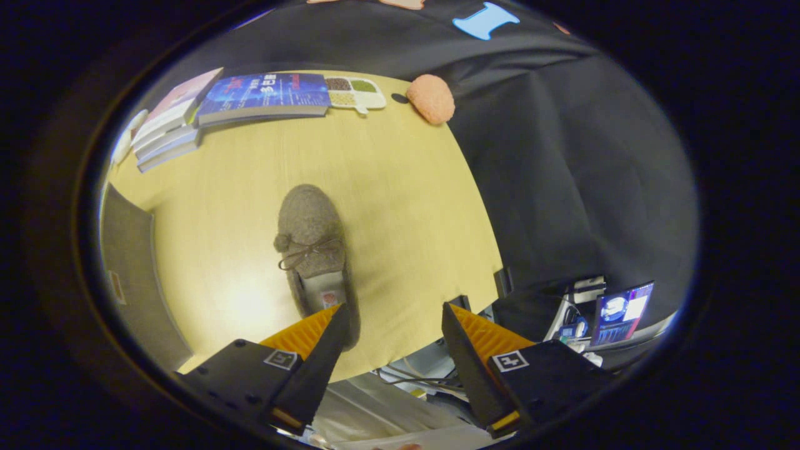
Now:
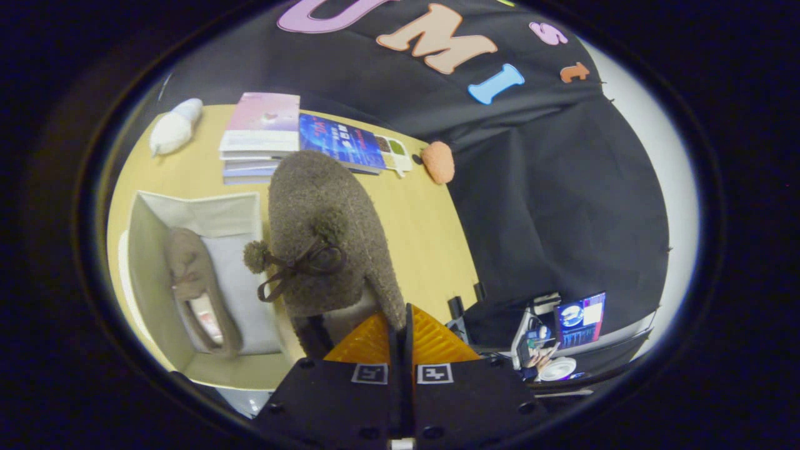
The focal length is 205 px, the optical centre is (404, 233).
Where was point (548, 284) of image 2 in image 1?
[593, 264]
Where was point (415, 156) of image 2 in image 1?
[396, 95]
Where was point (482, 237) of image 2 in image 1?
[511, 202]
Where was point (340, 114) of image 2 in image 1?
[298, 70]
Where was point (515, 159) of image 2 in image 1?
[541, 102]
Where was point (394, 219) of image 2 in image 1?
[340, 175]
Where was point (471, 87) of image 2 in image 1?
[457, 21]
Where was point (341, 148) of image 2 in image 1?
[255, 95]
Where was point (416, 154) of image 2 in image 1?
[399, 93]
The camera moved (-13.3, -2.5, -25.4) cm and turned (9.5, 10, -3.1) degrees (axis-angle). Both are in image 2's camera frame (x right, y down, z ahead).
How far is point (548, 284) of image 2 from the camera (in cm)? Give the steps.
Match in image 1: (593, 264)
Lens distortion: too large to triangulate
Estimated depth ≈ 98.9 cm
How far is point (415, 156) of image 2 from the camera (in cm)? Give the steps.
Match in image 1: (396, 95)
Lens distortion: too large to triangulate
Estimated depth ≈ 81.0 cm
